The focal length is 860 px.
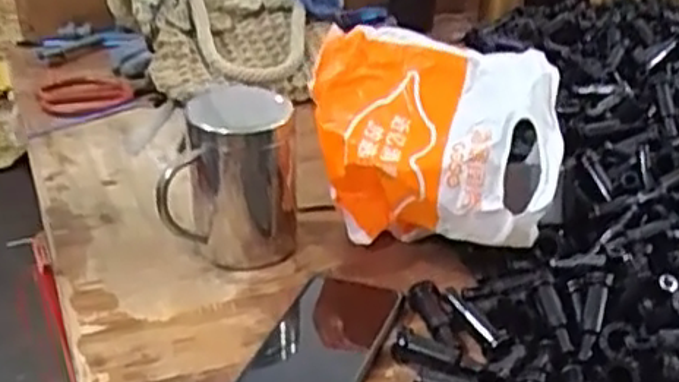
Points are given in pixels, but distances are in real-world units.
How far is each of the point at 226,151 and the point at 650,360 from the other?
1.087ft

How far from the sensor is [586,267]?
1.932ft

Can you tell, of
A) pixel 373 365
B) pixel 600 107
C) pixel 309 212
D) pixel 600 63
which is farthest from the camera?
pixel 600 63

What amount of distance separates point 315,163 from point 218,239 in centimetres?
18.6

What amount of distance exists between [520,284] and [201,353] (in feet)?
0.745

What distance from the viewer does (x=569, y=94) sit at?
91.1 centimetres

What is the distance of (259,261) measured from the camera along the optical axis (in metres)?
0.695

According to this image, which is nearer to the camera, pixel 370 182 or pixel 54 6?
pixel 370 182

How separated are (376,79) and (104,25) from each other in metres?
0.488

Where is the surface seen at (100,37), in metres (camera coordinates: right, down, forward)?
(-0.273, -0.176, 1.058)

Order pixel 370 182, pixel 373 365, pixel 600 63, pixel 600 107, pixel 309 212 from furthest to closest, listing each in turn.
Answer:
pixel 600 63 → pixel 600 107 → pixel 309 212 → pixel 370 182 → pixel 373 365

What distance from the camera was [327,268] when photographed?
0.688m

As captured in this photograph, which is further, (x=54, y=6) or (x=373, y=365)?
(x=54, y=6)

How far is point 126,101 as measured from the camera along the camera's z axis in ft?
2.997

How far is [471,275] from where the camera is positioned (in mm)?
679

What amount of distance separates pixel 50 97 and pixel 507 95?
0.531m

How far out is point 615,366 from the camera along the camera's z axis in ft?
1.672

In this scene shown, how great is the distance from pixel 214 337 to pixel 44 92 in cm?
45.2

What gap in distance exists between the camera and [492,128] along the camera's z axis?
621mm

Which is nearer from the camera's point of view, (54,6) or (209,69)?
(209,69)

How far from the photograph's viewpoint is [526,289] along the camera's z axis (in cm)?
60.6

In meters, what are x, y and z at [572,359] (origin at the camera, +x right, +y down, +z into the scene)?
(0.152, 0.109, 0.545)

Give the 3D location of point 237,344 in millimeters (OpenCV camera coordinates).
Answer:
(-68, 105, 595)
